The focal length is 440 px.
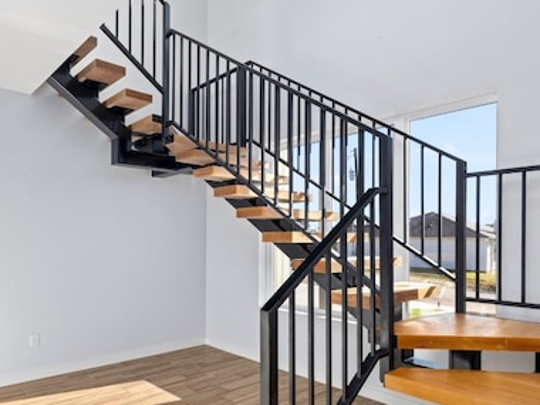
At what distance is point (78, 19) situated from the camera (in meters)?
2.55

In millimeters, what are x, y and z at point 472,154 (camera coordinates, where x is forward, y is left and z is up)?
(3428, -1423, 329)

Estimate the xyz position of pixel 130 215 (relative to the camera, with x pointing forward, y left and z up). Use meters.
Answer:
(4.61, 1.54, -0.14)

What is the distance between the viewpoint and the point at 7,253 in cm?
365

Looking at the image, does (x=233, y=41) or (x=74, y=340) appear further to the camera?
(x=233, y=41)

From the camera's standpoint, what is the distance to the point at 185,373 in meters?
4.12

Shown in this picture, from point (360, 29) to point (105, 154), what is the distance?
2.66 meters

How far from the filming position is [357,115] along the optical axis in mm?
3668

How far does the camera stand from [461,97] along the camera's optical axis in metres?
3.42

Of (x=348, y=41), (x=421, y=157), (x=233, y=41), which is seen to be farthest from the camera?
(x=233, y=41)

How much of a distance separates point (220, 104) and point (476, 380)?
3609mm

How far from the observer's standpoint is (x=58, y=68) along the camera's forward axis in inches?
138

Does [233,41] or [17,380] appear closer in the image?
[17,380]

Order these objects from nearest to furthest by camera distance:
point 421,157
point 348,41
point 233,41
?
point 421,157
point 348,41
point 233,41

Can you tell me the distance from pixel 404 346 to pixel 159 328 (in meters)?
3.35

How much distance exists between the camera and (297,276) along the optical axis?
1693 millimetres

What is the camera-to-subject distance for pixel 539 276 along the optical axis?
3022mm

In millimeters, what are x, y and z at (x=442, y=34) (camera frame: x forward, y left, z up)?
(3564, -1237, 1216)

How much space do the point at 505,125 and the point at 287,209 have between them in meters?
1.53

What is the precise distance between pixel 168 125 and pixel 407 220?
2102 millimetres

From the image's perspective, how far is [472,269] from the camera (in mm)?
3225

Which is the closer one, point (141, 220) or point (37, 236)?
point (37, 236)

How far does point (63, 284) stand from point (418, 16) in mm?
3859
